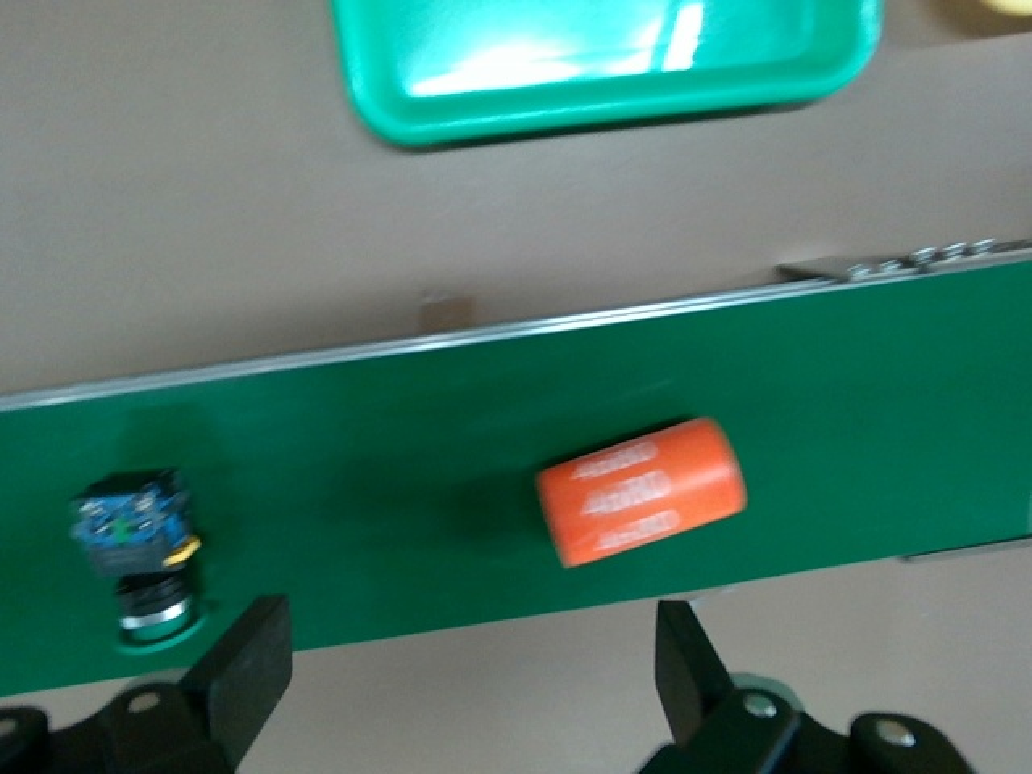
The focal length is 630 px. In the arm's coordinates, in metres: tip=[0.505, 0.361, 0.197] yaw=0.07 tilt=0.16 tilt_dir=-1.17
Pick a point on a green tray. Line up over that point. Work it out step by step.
Green tray: pixel (439, 71)
Spot straight below the gripper: (479, 443)
Gap right in the image ≈ -0.015 m
Gap up in the image ≈ 0.172 m
Image right, in the arm's axes = (cos(yaw), sin(yaw)) = (cos(0.07), sin(0.07)) = (0.998, 0.070)
Image up, in the arm's axes = (-sin(yaw), cos(yaw)) = (-0.070, 0.998)
Move = gap right * image right + gap up * image up = -0.015 * (0.998, 0.070) + 0.172 * (-0.070, 0.998) = (-0.027, 0.171) m
Target = tip + move = (0.505, 0.361) + (-0.027, 0.171) = (0.478, 0.532) m
Distance to move = sqrt((-0.027)^2 + 0.171^2) = 0.173 m
Lined up before moving (within 0.02 m)? 0.173 >= 0.02, so no
